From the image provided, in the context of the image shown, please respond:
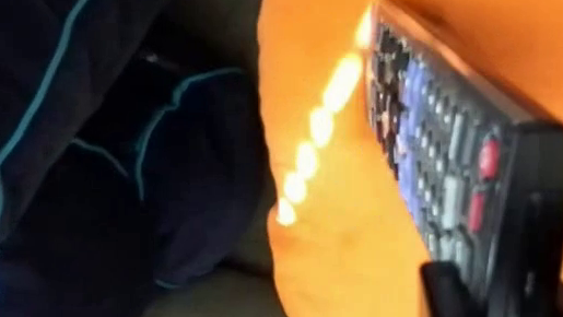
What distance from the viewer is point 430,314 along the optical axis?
0.494 feet

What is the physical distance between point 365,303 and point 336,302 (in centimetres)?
2.1

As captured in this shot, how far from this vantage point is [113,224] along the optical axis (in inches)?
18.33

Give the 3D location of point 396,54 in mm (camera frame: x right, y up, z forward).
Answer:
(36, 32, 249)

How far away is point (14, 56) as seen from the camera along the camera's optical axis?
34.8cm

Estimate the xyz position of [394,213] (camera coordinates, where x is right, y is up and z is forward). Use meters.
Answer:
(0.048, -0.023, 0.333)

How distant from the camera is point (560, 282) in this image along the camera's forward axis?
0.145 meters

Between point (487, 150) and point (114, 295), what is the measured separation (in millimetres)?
359

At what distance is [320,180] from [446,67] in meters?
0.176

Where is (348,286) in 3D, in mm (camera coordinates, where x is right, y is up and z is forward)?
(31, -60, 369)

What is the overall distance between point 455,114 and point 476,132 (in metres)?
0.018

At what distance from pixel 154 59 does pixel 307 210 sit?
213 mm

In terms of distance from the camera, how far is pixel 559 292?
145mm

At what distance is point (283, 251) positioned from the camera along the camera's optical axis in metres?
0.401

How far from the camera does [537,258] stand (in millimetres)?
136

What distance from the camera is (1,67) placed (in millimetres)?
342

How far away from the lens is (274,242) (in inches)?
16.06

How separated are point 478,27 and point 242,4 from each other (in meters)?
0.305
